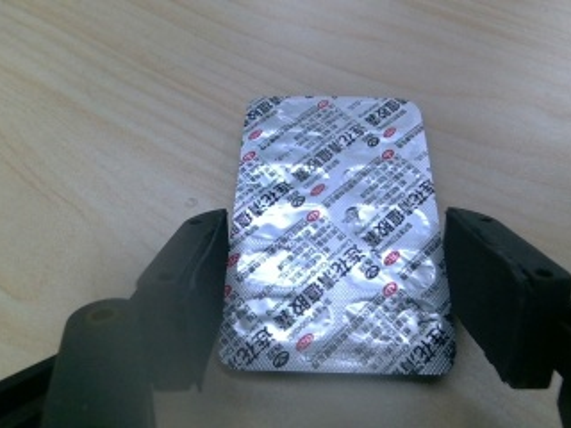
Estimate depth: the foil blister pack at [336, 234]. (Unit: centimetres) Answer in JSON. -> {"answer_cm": 9.4}
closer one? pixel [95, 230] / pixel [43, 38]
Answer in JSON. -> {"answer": "pixel [95, 230]"}
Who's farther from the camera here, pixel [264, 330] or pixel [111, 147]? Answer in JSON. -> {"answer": "pixel [111, 147]"}
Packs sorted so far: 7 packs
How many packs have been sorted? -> 7 packs
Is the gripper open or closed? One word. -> Open
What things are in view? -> A silver foil pack with printed writing, two black gripper fingers and a light wood-grain surface.
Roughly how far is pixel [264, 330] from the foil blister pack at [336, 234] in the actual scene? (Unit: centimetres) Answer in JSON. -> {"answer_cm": 2.8}
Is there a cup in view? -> No, there isn't.
